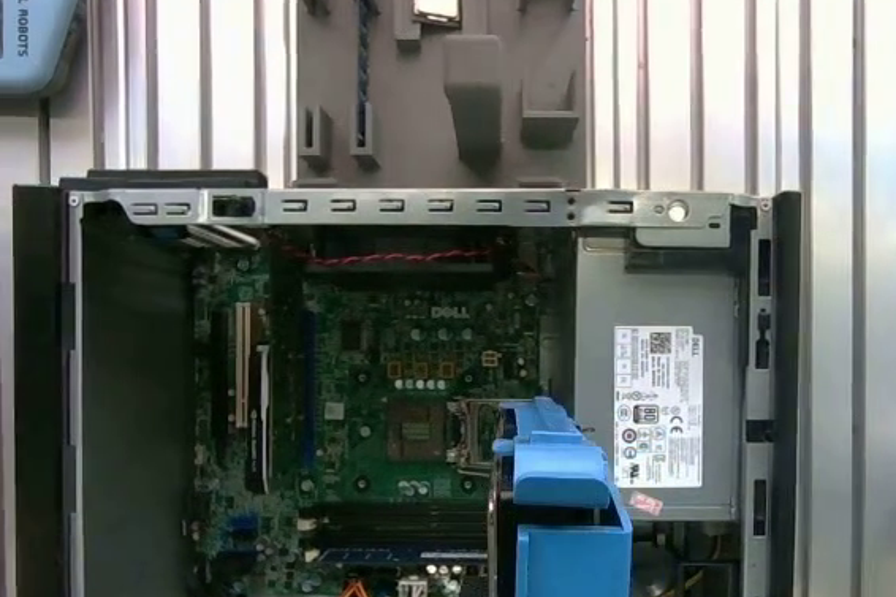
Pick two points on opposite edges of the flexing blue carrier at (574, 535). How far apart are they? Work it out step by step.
Real span ≈ 2.1 cm
Endpoints: (516, 541), (631, 531)
Apparent span = sqrt((631 - 516)^2 + (541 - 531)^2) = 115 px
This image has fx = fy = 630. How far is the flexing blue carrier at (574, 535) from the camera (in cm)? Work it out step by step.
Depth = focal length * real span / apparent span = 630 * 2.1 / 115 = 11.5 cm
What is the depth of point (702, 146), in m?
0.46
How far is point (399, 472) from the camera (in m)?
0.44
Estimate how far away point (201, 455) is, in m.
0.44
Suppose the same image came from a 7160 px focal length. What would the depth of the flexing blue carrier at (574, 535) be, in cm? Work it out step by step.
Depth = focal length * real span / apparent span = 7160 * 2.1 / 115 = 130.7 cm
